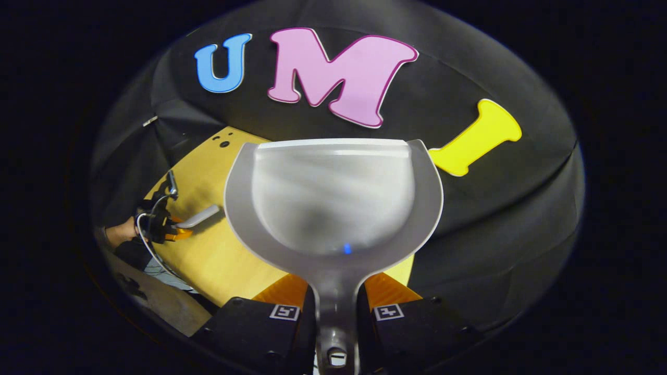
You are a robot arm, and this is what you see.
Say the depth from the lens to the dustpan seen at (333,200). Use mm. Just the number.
162
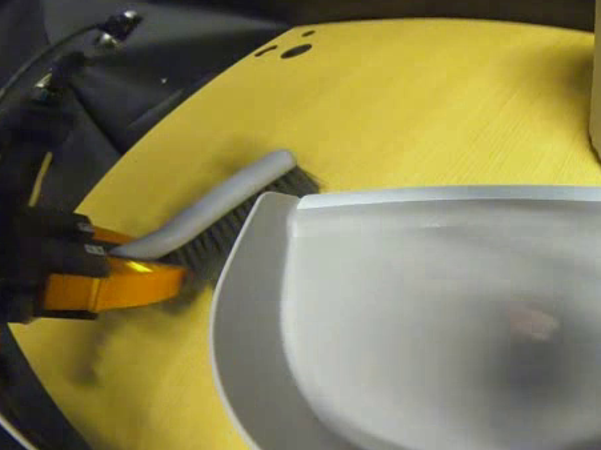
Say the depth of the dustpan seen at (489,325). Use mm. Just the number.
142
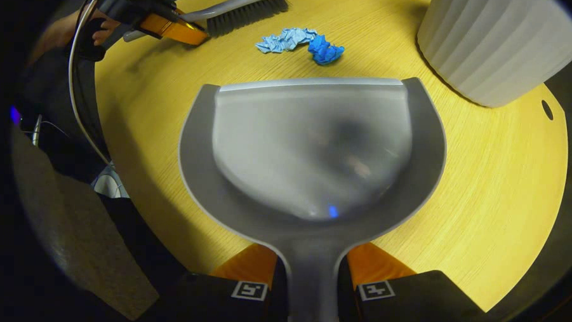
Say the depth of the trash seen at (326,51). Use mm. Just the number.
210
